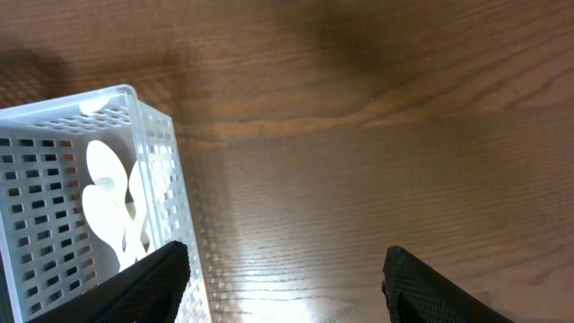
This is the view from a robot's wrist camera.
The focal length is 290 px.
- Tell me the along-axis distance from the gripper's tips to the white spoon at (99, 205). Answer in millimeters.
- ~172 mm
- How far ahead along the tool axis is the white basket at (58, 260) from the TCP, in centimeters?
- ~12.5 cm
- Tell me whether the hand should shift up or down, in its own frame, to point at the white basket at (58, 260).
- down
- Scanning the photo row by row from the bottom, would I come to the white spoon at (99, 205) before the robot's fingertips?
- no
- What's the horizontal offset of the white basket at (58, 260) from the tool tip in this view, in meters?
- left by 0.204 m
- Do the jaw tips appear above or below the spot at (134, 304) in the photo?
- above
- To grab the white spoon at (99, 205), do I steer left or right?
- left
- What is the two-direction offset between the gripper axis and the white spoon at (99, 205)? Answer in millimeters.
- left by 187 mm, down by 90 mm
